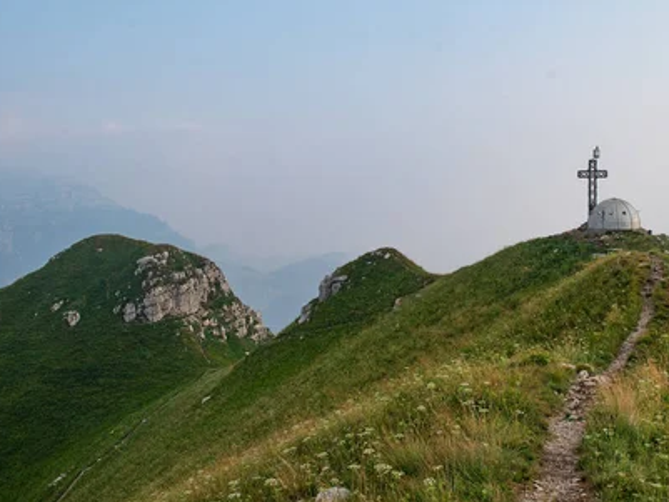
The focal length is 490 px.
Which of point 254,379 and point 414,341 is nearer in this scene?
point 414,341

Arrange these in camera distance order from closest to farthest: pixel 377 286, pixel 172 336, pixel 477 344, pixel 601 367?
1. pixel 601 367
2. pixel 477 344
3. pixel 377 286
4. pixel 172 336

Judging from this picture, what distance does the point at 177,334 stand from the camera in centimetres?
8218

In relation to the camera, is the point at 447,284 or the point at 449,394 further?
the point at 447,284

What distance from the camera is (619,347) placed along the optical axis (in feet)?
55.7

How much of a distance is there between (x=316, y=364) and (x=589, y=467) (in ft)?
104

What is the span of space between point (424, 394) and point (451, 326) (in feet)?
61.8

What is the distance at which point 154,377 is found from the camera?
72.0m

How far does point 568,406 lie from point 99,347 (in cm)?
7961

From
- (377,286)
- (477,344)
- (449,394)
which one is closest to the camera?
(449,394)

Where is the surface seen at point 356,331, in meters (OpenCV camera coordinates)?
(2.10, 7.31, 45.22)

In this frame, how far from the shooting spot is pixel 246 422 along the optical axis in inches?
1226

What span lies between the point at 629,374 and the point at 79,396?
72352 millimetres

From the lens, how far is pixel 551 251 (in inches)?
1481

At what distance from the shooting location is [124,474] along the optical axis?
36591 mm

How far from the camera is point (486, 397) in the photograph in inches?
444

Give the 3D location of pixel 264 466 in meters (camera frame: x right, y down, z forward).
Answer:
(-1.57, 4.96, 11.78)

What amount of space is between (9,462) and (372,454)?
214ft

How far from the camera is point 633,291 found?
21852 mm

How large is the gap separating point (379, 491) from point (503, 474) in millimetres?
1998

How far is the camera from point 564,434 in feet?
32.9

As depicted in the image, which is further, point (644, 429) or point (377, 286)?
point (377, 286)

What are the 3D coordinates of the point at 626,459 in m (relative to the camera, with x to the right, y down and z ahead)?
(4.87, 3.48, 8.06)
